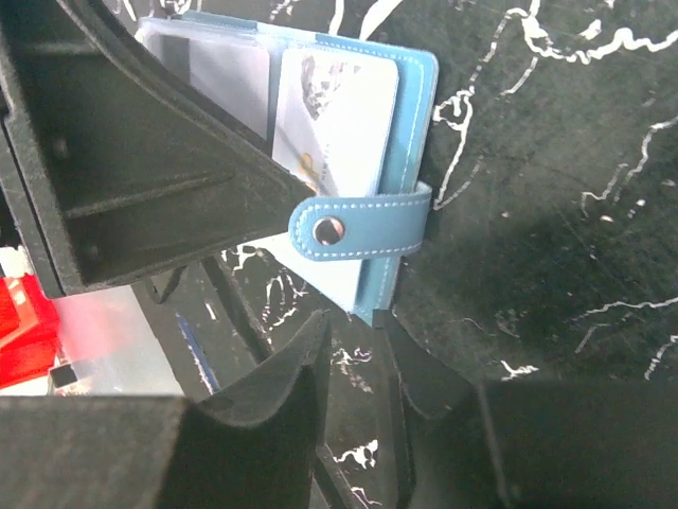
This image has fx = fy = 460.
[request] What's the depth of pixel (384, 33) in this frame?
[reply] 16.1 cm
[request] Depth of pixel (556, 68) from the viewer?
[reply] 12.2 cm
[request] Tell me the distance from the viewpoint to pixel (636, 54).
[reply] 10.9 cm
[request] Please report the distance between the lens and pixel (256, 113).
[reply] 18.4 cm
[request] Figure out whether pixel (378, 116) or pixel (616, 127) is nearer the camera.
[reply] pixel (616, 127)
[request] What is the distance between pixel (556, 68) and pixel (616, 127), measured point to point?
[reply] 2.3 cm
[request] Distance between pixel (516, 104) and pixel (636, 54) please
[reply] 3.2 cm
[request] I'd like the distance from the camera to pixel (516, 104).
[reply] 13.3 cm
